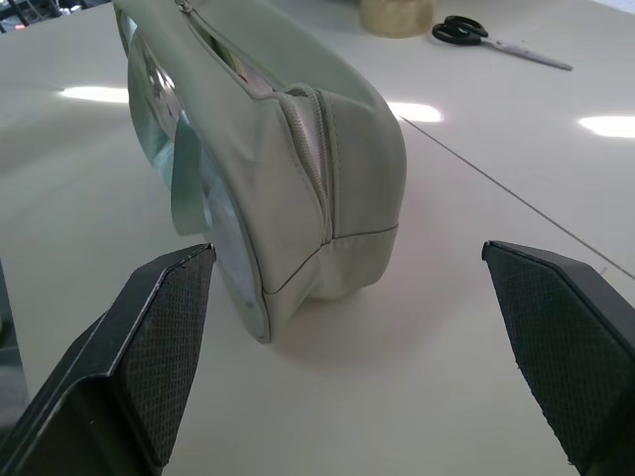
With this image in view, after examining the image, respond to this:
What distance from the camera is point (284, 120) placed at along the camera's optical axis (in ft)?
0.539

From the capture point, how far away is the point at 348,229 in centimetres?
20.3

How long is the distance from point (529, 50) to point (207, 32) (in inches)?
17.08

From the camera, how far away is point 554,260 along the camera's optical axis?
0.256 ft

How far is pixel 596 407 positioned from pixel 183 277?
7.4 cm

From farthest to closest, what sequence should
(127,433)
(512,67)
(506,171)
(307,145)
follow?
(512,67) > (506,171) > (307,145) > (127,433)

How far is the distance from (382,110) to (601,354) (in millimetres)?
143

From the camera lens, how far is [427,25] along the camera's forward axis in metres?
0.528

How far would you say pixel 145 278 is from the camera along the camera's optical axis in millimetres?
74

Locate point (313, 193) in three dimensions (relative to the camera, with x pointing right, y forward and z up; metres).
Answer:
(0.000, 0.181, 0.019)

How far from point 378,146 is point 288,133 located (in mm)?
43

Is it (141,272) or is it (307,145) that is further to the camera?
(307,145)

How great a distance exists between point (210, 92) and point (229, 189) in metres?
0.053

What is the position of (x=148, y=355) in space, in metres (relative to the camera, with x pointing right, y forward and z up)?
(-0.027, 0.064, -0.020)

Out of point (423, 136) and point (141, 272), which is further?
point (423, 136)

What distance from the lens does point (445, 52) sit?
1.663 ft

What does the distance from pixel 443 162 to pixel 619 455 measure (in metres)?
0.333

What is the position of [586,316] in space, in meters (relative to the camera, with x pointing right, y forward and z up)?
(0.045, 0.065, -0.013)

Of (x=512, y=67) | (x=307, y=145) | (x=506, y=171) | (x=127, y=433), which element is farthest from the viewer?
(x=512, y=67)

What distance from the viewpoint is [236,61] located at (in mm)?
224

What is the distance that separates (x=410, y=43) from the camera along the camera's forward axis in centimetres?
52.7

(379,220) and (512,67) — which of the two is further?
(512,67)

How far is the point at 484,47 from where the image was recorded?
1.666 ft
